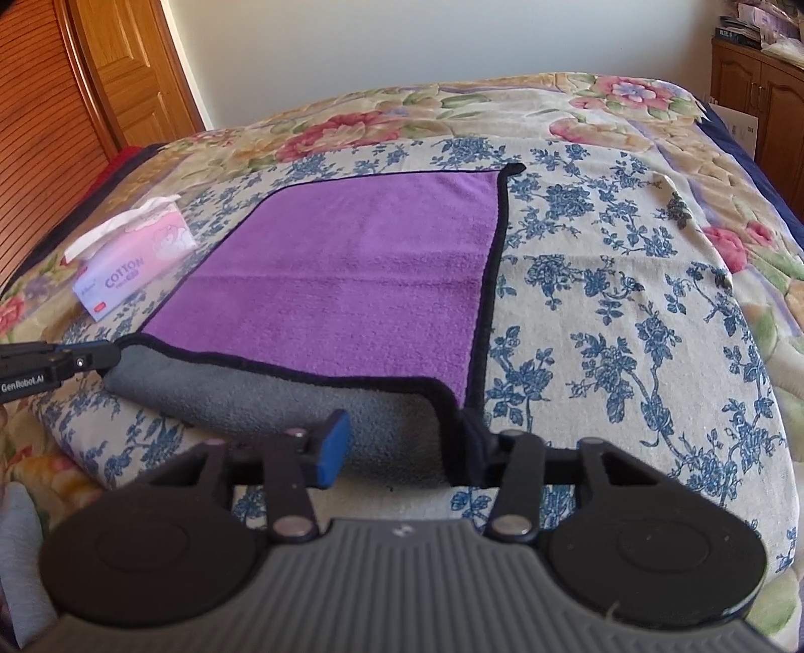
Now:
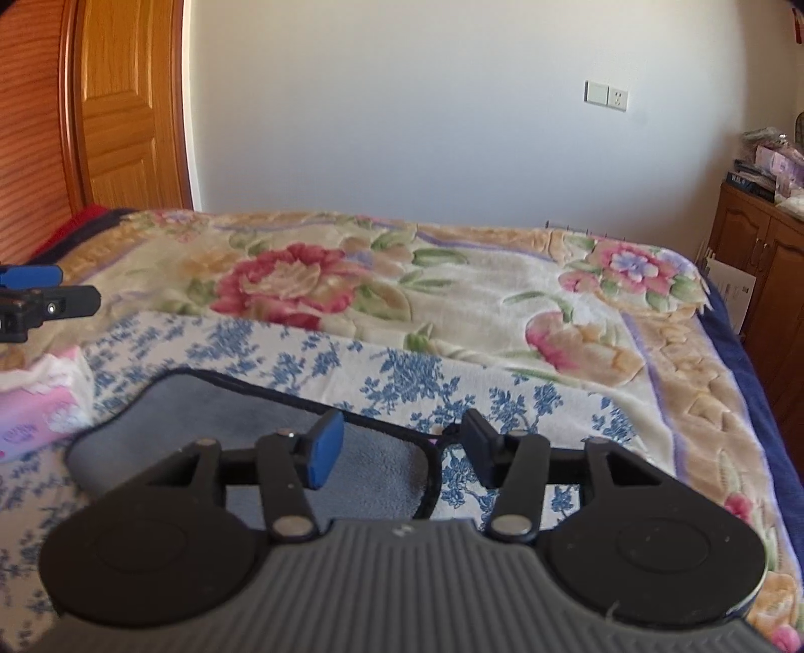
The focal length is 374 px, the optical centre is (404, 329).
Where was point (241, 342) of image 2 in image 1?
[318, 165]
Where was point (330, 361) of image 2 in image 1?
[400, 155]
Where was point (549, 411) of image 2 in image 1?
[580, 158]
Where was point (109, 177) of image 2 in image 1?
[126, 135]
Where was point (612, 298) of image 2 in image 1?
[618, 112]
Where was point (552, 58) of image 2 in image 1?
out of view
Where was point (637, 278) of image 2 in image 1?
[637, 99]
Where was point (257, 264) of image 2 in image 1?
[306, 135]
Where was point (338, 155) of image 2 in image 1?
[344, 60]
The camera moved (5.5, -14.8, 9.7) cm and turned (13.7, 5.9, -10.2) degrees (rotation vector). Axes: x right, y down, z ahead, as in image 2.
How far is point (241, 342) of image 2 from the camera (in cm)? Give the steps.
In image 1: (318, 165)
Lens distortion: too large to triangulate
Depth by eye ≈ 41.3 cm
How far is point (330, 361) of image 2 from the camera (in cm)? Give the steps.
In image 1: (400, 155)
Lens distortion: too large to triangulate
Depth by eye ≈ 38.6 cm
